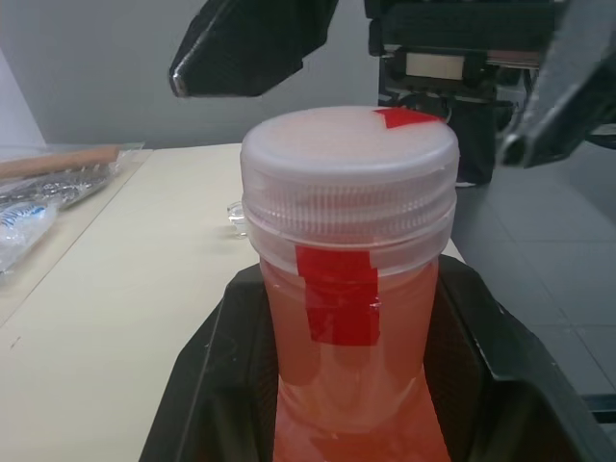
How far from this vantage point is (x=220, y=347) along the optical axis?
60 mm

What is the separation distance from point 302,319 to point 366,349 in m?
0.01

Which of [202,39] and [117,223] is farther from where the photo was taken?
[117,223]

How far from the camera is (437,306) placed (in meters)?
0.07

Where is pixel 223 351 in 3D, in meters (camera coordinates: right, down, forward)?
(-0.013, 0.019, 0.059)

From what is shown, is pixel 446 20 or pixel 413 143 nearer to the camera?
pixel 413 143

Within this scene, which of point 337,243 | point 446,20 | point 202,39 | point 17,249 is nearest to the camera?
point 337,243

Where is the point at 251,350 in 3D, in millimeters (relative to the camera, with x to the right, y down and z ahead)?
(-9, 18, 58)

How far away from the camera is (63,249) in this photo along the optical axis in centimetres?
38.5

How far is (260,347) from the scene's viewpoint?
0.06 m

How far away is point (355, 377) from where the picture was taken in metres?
0.07

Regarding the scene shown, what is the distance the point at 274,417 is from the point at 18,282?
378mm

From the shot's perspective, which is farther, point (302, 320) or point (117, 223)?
point (117, 223)

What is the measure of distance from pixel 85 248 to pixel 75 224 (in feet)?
0.20

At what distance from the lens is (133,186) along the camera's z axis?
19.71 inches

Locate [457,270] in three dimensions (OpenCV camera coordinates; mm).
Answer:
(29, 8, 72)

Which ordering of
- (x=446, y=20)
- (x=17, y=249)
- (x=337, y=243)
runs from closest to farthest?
(x=337, y=243) < (x=446, y=20) < (x=17, y=249)

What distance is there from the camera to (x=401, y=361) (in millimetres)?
69

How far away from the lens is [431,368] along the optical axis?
73 millimetres

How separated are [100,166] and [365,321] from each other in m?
0.54

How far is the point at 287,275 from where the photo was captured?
0.06m

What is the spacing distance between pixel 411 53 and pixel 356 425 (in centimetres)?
10.5
